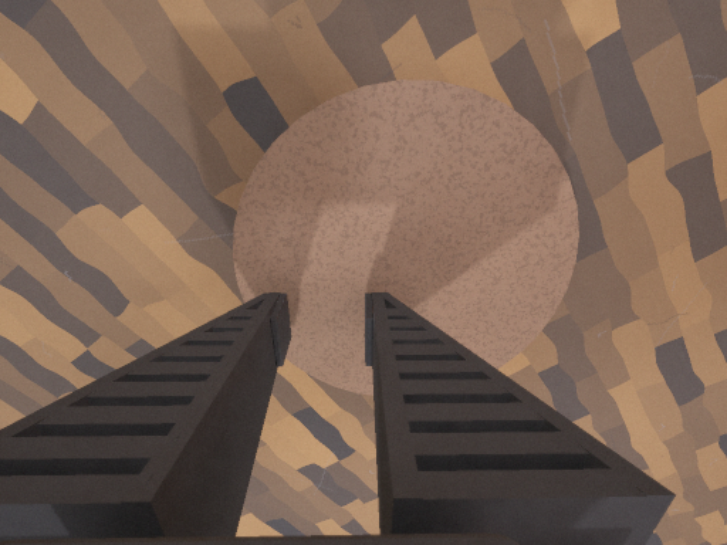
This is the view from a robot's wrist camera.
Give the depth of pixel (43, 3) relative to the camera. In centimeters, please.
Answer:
About 7.9 cm from the camera.
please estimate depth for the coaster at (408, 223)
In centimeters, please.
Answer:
Maybe 9.8 cm.
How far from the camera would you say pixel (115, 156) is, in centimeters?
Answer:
The depth is 9.4 cm.
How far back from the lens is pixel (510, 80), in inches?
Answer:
Approximately 3.4 in.
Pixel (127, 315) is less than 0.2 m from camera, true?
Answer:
Yes.
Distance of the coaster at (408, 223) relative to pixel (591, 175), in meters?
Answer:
It comes to 0.053 m.
